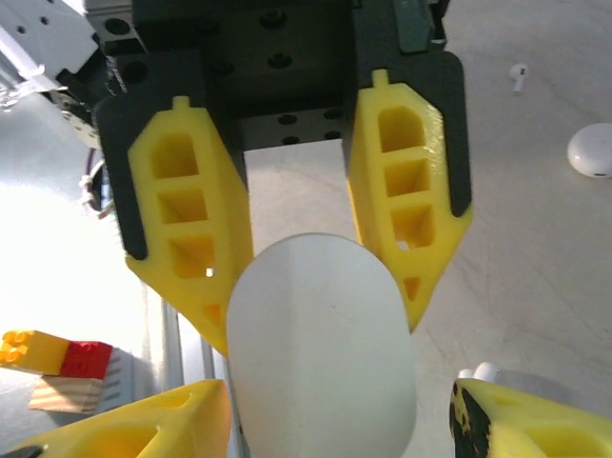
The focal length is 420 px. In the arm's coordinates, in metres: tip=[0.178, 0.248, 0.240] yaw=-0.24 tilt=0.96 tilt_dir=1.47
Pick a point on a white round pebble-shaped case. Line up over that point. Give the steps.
White round pebble-shaped case: pixel (603, 150)
Where the gripper would land: (338, 401)
Error right in the picture ≈ 0.180 m
Error up in the picture ≈ 0.211 m
Picture right, in the arm's axes = (cos(yaw), sin(yaw)) = (cos(-0.24), sin(-0.24)) = (0.971, -0.238)
Picture up, in the arm's axes = (-sin(yaw), cos(yaw)) = (0.238, 0.971)
Move = error right · picture right + error up · picture up = 0.180 · (0.971, -0.238) + 0.211 · (0.238, 0.971) = (0.225, 0.162) m
Target = tip + move = (0.178, 0.248) + (0.225, 0.162) = (0.403, 0.410) m
Length of the move = √(0.225² + 0.162²) = 0.277 m
Lined up before moving (within 0.02 m)? 0.277 ≥ 0.02, so no
